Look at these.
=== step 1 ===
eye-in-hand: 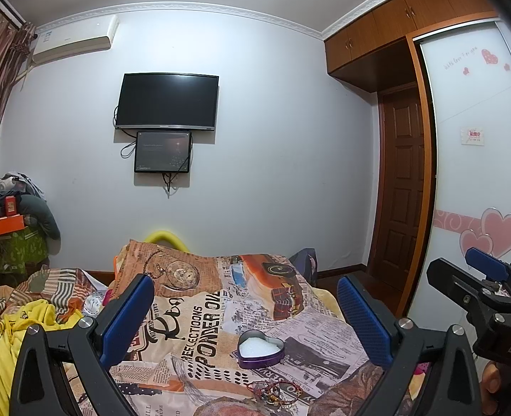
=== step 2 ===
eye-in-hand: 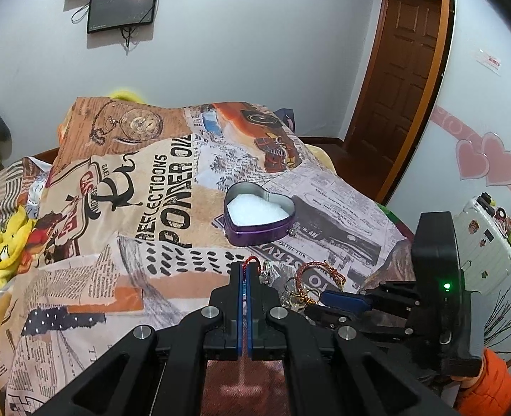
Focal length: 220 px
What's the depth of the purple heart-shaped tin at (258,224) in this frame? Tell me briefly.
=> 26.2 centimetres.
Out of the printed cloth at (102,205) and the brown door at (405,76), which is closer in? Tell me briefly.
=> The printed cloth, by the look of it.
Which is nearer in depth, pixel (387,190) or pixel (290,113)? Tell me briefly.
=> Pixel (387,190) is closer.
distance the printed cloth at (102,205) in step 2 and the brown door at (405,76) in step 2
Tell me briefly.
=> About 214.0 centimetres, straight-line.
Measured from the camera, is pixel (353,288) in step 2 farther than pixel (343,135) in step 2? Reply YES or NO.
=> NO.
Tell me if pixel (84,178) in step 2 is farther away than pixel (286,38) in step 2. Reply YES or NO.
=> NO.
